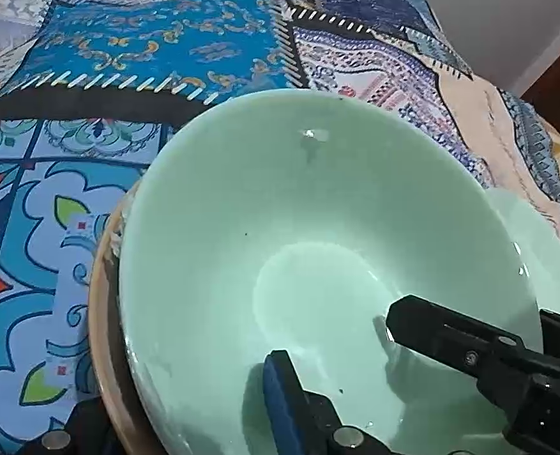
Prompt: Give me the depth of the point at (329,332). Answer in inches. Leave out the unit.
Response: 5.7

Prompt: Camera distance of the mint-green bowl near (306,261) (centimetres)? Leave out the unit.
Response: 15.5

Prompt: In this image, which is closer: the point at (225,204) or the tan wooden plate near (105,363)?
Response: tan wooden plate near (105,363)

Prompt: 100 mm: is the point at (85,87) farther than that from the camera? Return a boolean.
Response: true

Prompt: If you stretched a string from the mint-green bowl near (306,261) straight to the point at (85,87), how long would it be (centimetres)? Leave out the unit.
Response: 15.4

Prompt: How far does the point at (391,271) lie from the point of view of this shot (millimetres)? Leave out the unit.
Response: 165

